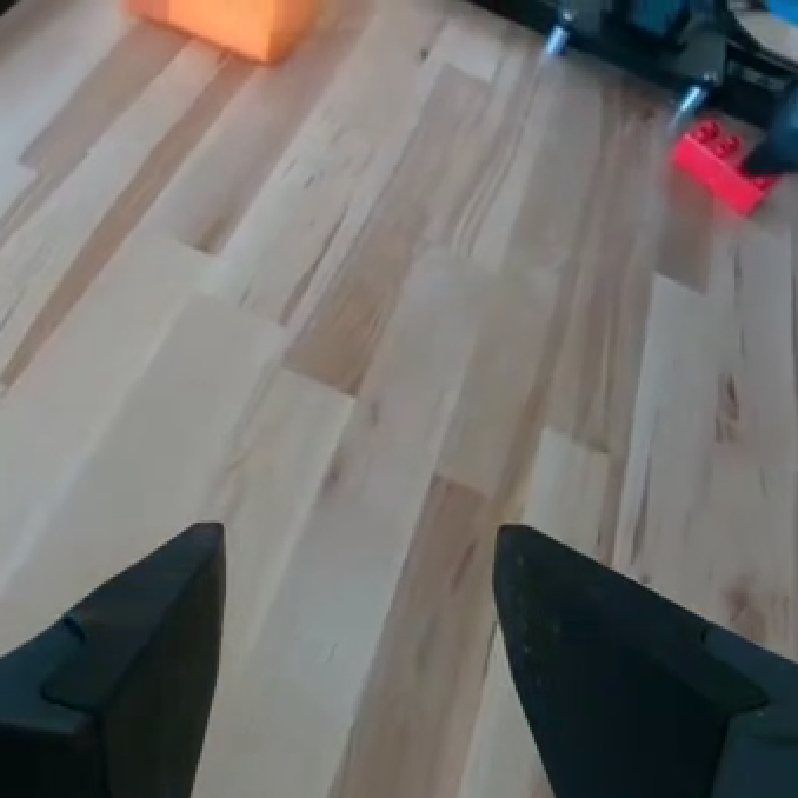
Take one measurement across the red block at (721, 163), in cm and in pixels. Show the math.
Actual span ≈ 6.4 cm
Edges: (683, 134), (764, 195)
Apparent span = √((764 − 683)² + (195 − 134)²) = 101 px
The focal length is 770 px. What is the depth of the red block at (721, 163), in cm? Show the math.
Depth = focal length × actual span / apparent span = 770 × 6.4 / 101 = 48.8 cm
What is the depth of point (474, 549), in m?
0.323
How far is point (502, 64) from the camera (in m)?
0.521
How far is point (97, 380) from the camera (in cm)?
32.6
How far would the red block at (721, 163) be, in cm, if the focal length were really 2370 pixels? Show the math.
Depth = focal length × actual span / apparent span = 2370 × 6.4 / 101 = 150.2 cm
